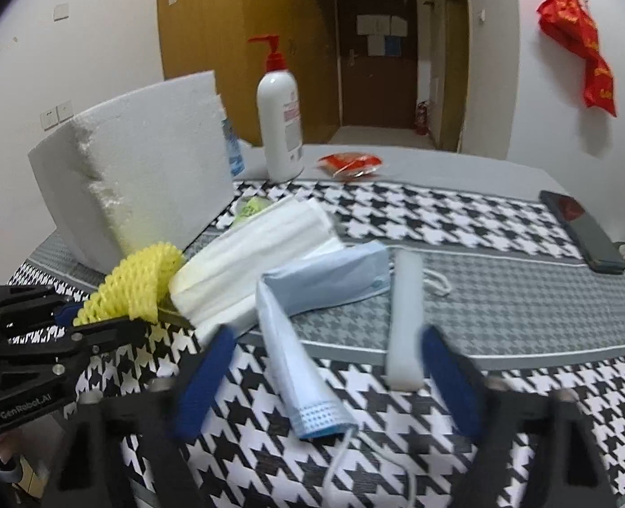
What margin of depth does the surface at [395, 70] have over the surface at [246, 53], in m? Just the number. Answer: 1.788
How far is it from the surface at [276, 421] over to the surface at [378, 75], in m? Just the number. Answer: 3.849
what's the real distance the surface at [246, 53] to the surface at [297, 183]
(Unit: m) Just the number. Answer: 1.207
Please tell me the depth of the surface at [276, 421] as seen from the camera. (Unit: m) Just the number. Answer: 0.127
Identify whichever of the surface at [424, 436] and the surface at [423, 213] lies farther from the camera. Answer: surface at [423, 213]
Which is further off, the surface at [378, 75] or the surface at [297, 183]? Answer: surface at [378, 75]
